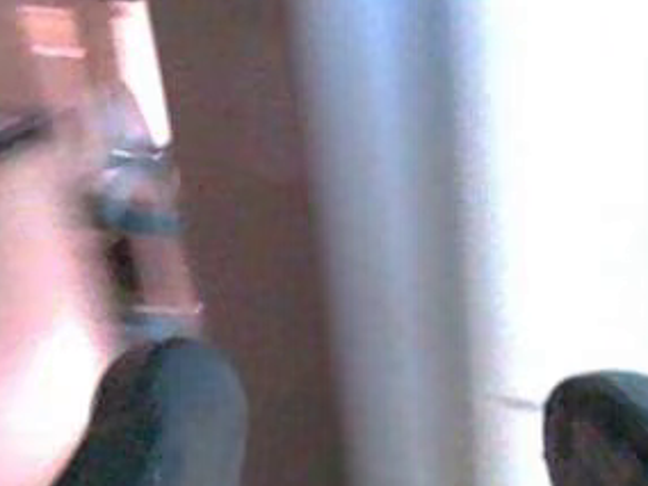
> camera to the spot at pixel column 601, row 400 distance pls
9.2 centimetres
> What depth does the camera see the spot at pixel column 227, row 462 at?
9.0 centimetres
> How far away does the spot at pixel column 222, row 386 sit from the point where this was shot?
9.3 centimetres
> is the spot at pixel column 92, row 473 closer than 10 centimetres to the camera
Yes
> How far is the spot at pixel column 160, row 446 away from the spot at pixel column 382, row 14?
21.8 centimetres
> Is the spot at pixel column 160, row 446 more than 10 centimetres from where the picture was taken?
No
